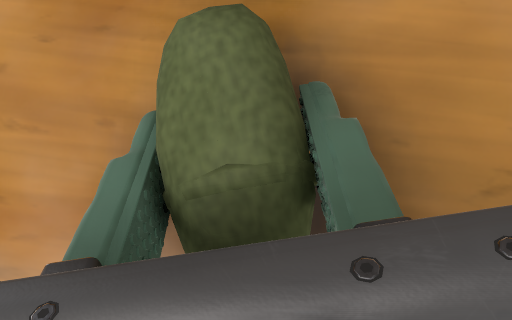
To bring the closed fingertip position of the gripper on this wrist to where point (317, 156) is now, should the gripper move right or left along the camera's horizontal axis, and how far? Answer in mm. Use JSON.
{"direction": "right", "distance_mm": 23}

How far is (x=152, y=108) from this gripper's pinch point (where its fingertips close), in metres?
0.043

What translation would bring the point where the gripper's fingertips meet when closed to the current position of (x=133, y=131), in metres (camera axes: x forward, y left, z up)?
(0.019, 0.045, -0.003)

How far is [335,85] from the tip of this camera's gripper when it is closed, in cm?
4.4

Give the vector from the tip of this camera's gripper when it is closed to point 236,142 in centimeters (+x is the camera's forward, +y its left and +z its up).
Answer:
(-4.5, -0.1, -1.1)

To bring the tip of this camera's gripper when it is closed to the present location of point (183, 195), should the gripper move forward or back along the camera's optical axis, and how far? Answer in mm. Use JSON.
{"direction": "back", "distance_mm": 44}

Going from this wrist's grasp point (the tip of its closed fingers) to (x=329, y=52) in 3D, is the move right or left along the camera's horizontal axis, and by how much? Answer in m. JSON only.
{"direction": "right", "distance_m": 0.037}

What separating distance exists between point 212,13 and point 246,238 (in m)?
0.069

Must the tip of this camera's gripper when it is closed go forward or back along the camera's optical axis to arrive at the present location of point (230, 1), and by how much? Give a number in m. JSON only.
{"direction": "forward", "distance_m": 0.024}

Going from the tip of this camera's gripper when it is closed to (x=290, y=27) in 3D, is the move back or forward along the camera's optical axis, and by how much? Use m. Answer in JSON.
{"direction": "forward", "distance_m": 0.019}

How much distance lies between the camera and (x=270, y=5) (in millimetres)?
173

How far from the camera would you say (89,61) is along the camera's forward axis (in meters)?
0.179

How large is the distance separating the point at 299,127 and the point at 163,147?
1.56 inches

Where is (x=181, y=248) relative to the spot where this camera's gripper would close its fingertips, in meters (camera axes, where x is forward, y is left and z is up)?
(0.008, 0.023, -0.050)

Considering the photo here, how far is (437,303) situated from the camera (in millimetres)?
53

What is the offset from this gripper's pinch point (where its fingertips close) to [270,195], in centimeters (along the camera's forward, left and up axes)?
(-4.6, -1.0, -2.5)

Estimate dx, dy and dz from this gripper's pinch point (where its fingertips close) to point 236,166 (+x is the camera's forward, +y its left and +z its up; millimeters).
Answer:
(-47, -2, -17)

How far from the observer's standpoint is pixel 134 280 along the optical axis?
0.215ft

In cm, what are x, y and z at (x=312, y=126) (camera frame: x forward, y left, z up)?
(11.9, -1.7, 1.0)

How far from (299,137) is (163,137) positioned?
0.039 metres
